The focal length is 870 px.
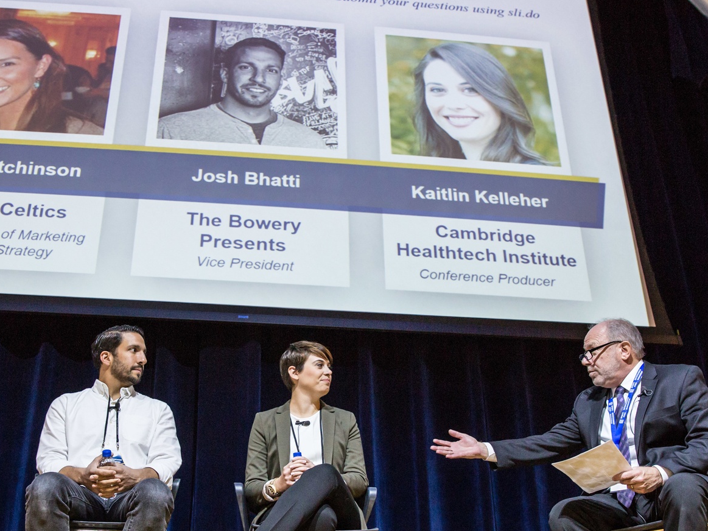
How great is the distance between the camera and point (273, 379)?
378 cm

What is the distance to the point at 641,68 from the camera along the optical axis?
4900 millimetres

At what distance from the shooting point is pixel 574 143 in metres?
4.03

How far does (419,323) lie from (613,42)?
235 centimetres

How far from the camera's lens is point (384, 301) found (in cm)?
346

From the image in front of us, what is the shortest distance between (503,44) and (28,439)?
280cm

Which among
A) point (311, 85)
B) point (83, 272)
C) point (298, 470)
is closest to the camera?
point (298, 470)

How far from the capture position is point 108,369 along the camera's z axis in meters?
2.99

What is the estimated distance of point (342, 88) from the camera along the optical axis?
157 inches

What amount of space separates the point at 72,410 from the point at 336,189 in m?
1.42

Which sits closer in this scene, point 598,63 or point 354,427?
point 354,427

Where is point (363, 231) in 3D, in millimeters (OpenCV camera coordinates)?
(40, -141, 3600)

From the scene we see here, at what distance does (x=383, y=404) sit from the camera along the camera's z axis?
3.83m

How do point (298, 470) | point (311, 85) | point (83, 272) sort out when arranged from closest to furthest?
point (298, 470) < point (83, 272) < point (311, 85)

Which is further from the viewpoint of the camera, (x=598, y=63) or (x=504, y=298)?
(x=598, y=63)

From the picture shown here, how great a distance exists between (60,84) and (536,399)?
2.54 m

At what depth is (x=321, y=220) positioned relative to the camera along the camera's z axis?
3591 millimetres

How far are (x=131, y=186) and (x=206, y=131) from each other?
1.37ft

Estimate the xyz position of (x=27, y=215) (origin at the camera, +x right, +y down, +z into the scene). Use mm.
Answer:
(-1283, -197, 3419)

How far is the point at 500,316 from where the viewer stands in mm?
3486

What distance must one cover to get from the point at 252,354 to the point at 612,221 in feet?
5.45

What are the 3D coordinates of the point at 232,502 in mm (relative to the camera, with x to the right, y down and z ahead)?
(-480, 940, 3450)

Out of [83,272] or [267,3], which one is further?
[267,3]
